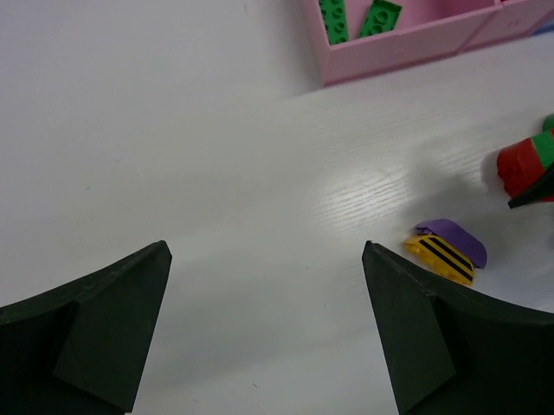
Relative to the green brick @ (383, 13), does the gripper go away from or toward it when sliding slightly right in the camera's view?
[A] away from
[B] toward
B
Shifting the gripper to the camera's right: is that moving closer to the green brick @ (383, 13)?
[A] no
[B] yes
B
